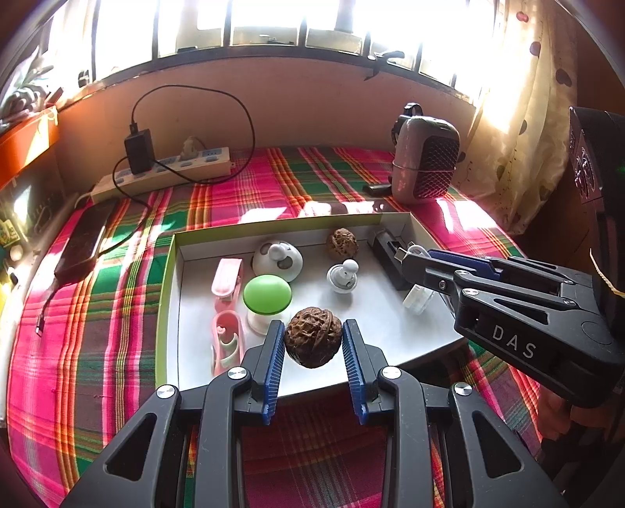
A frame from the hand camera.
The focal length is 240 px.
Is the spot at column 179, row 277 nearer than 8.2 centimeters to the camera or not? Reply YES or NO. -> NO
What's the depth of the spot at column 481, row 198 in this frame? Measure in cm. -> That's 57.7 centimeters.
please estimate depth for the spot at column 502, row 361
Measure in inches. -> Its depth is about 6.4 inches.
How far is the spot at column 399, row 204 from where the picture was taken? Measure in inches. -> 13.0 inches from the camera.
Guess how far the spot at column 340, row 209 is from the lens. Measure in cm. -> I'd say 29.2 centimeters.
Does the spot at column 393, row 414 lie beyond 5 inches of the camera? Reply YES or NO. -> NO
